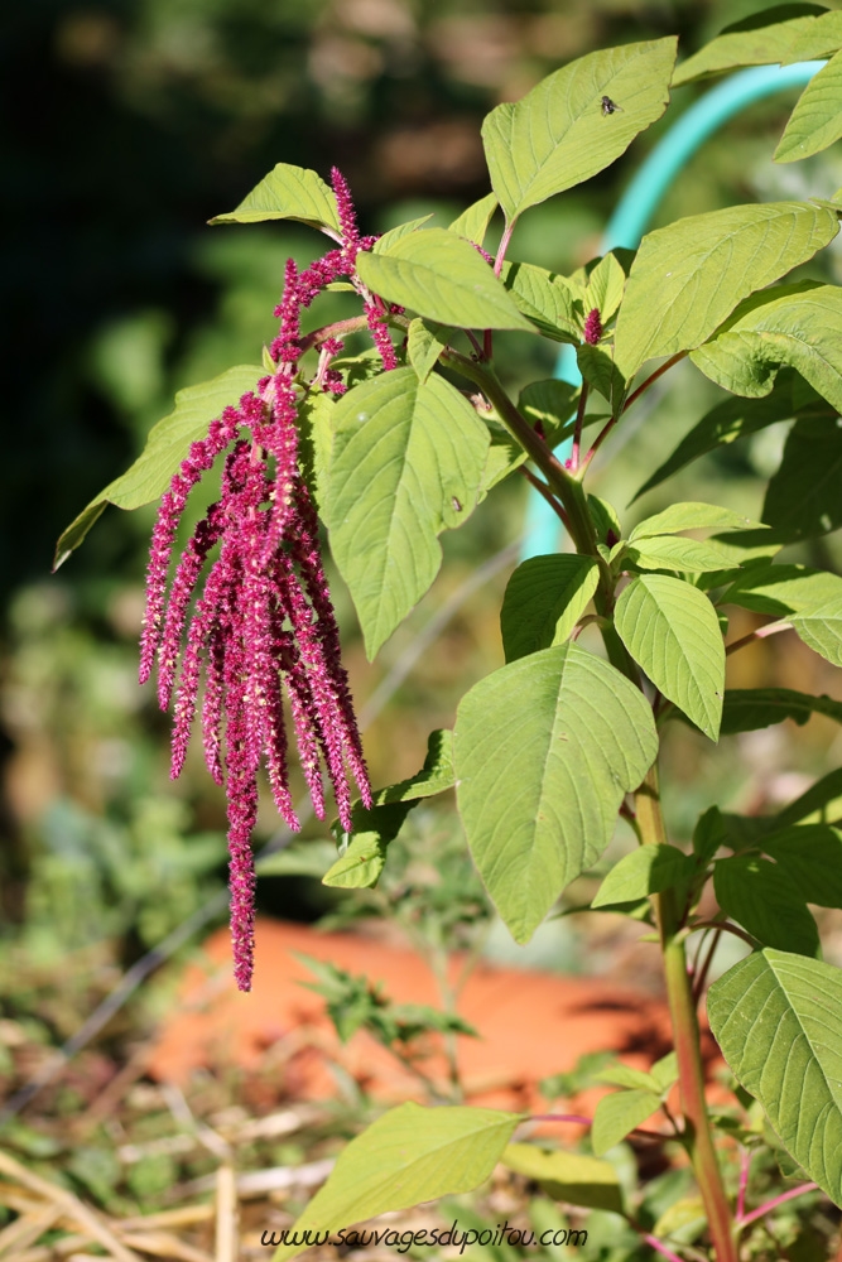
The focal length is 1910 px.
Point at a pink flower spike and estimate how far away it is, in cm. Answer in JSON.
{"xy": [346, 215], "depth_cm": 76.2}
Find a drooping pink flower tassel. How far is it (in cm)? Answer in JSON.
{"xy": [260, 595], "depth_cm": 72.4}
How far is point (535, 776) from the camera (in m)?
0.750
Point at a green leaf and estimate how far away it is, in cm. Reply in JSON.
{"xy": [545, 772], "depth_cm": 75.1}
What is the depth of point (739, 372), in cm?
78.8
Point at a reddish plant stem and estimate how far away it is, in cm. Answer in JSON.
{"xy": [629, 404], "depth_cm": 85.6}
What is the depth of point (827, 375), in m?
0.765
